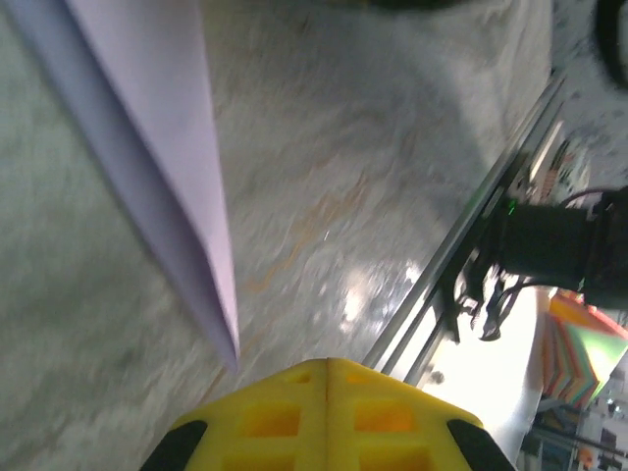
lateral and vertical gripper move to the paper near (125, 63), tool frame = left by 0.047 m, up by 0.070 m
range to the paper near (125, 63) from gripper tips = 0.088 m
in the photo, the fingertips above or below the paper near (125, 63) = below
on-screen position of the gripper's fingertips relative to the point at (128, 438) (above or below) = above
